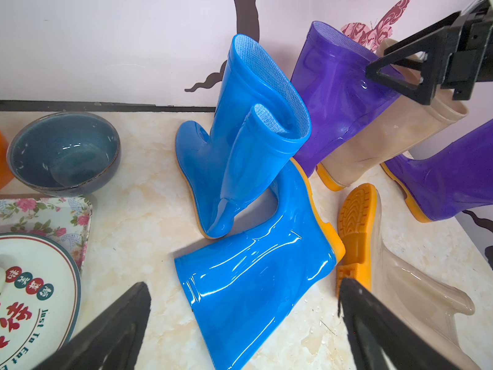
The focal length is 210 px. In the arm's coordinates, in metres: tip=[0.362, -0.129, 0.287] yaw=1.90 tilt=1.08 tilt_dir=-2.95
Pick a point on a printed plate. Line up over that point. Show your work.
Printed plate: at (24, 304)
Spot straight below the gripper: (198, 315)
Offset right in the image ≈ -0.219 m
Offset up in the image ≈ 0.010 m
Image right, in the arm's axes = (cos(yaw), sin(yaw)) = (cos(1.90), sin(1.90)) = (-0.323, 0.946)
Image up, in the arm's axes = (-sin(yaw), cos(yaw)) = (-0.946, -0.323)
Move = offset right × image right + offset up × image up = -0.219 × (-0.323, 0.946) + 0.010 × (-0.946, -0.323) = (0.061, -0.210) m
Target = tip + move = (0.362, -0.129) + (0.061, -0.210) = (0.423, -0.339) m
Length of the move = √(0.061² + (-0.210)²) = 0.219 m
Lined up already (within 0.02 m)? 0.219 ≥ 0.02, so no
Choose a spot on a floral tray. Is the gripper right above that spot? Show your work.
Floral tray: at (24, 211)
Spot straight below the gripper: (198, 315)
Offset right in the image ≈ -0.275 m
Offset up in the image ≈ 0.124 m
Image right, in the arm's axes = (cos(yaw), sin(yaw)) = (cos(1.90), sin(1.90)) = (-0.323, 0.946)
Image up, in the arm's axes = (-sin(yaw), cos(yaw)) = (-0.946, -0.323)
Move = offset right × image right + offset up × image up = -0.275 × (-0.323, 0.946) + 0.124 × (-0.946, -0.323) = (-0.028, -0.300) m
Target = tip + move = (0.362, -0.129) + (-0.028, -0.300) = (0.334, -0.429) m
Length of the move = √((-0.028)² + (-0.300)²) = 0.301 m
Lined up (within 0.02 m)? 0.301 ≥ 0.02, so no
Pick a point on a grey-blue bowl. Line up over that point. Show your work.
Grey-blue bowl: at (66, 154)
Spot straight below the gripper: (198, 315)
Offset right in the image ≈ -0.251 m
Offset up in the image ≈ 0.219 m
Image right, in the arm's axes = (cos(yaw), sin(yaw)) = (cos(1.90), sin(1.90)) = (-0.323, 0.946)
Image up, in the arm's axes = (-sin(yaw), cos(yaw)) = (-0.946, -0.323)
Move = offset right × image right + offset up × image up = -0.251 × (-0.323, 0.946) + 0.219 × (-0.946, -0.323) = (-0.126, -0.308) m
Target = tip + move = (0.362, -0.129) + (-0.126, -0.308) = (0.236, -0.437) m
Length of the move = √((-0.126)² + (-0.308)²) = 0.333 m
Lined up already (within 0.02 m)? 0.333 ≥ 0.02, so no
